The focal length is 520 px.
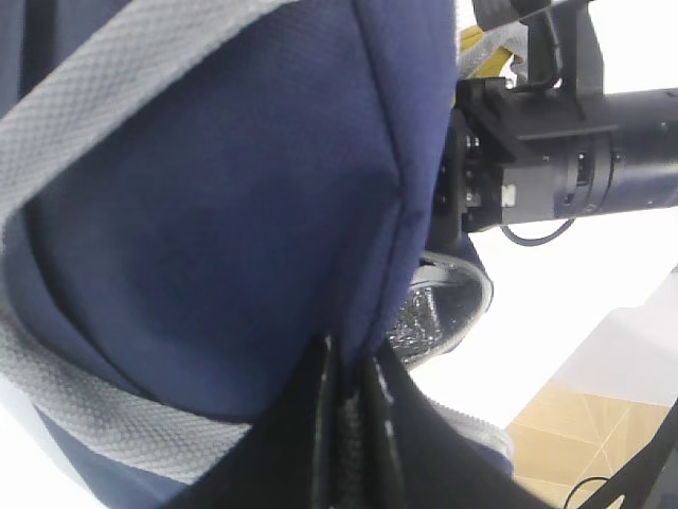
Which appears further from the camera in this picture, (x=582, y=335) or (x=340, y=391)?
(x=582, y=335)

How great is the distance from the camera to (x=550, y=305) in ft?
1.468

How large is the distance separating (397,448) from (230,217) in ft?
0.225

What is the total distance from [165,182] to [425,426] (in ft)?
0.261

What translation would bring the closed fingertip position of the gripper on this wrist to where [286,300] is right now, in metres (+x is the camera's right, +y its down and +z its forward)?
(-0.015, -0.016, 0.005)

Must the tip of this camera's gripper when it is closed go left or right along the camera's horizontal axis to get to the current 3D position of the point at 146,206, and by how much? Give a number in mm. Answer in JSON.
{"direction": "left", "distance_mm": 48}

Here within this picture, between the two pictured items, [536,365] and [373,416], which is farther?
[536,365]

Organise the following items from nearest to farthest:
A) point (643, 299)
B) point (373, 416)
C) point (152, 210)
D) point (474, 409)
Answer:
1. point (373, 416)
2. point (152, 210)
3. point (474, 409)
4. point (643, 299)

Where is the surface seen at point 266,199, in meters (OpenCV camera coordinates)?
(-0.017, -0.009, 0.121)

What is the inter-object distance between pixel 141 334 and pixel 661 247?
59.2cm

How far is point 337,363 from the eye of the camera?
0.358ft

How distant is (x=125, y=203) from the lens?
12.4cm

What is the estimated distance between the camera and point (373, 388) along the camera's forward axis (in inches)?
3.76

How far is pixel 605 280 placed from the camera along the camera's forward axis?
0.499 meters

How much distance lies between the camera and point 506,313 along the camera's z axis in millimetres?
415

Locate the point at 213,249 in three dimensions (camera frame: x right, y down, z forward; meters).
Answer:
(-0.030, 0.003, 0.125)

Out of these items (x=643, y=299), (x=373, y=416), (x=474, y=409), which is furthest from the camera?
(x=643, y=299)

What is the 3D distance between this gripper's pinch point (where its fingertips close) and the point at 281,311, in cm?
2.2

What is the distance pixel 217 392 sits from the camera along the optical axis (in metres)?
0.130

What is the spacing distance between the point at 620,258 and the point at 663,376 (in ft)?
2.358

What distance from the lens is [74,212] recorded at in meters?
0.126

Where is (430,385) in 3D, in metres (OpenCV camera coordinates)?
(0.064, 0.103, 0.363)

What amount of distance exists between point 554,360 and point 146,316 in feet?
1.307

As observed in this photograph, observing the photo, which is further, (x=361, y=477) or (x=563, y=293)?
(x=563, y=293)

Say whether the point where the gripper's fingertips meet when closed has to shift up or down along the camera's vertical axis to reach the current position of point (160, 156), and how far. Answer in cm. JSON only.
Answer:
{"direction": "up", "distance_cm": 5.0}

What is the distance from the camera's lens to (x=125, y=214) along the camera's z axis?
0.408ft
